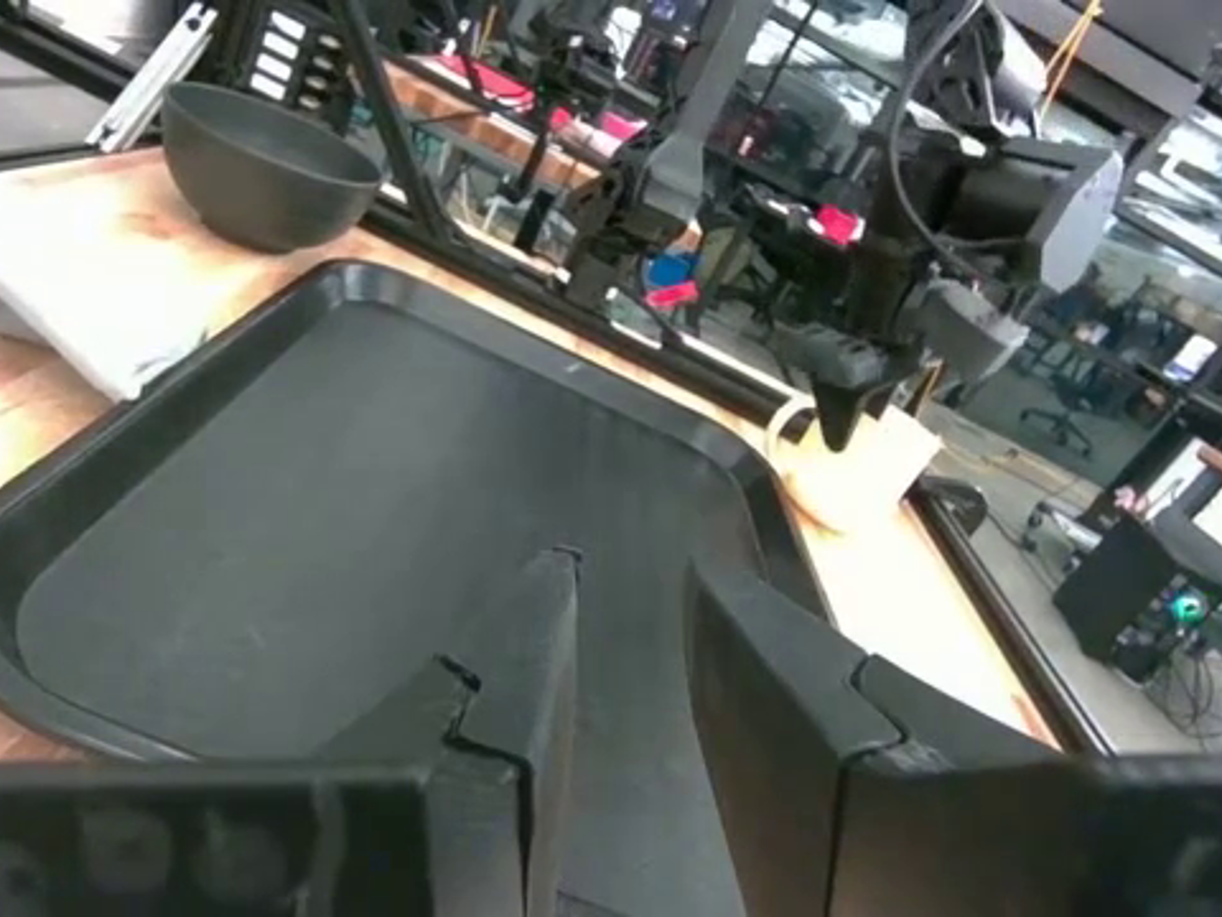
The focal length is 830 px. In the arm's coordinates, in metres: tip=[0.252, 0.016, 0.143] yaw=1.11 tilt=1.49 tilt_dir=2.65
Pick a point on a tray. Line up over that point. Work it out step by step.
Tray: pixel (235, 559)
Where the gripper would land: below the image
Offset right in the image ≈ -0.081 m
Offset up in the image ≈ 0.173 m
Image right, in the arm's axes = (cos(yaw), sin(yaw)) = (cos(1.11), sin(1.11)) = (0.445, 0.896)
Image up, in the arm's axes = (-sin(yaw), cos(yaw)) = (-0.896, 0.445)
Move = offset right * image right + offset up * image up = -0.081 * (0.445, 0.896) + 0.173 * (-0.896, 0.445) = (-0.191, 0.004) m
Target = tip + move = (0.252, 0.016) + (-0.191, 0.004) = (0.061, 0.020) m
Distance to move = sqrt((-0.191)^2 + 0.004^2) = 0.191 m
Already lined up (within 0.02 m)? 0.191 >= 0.02, so no
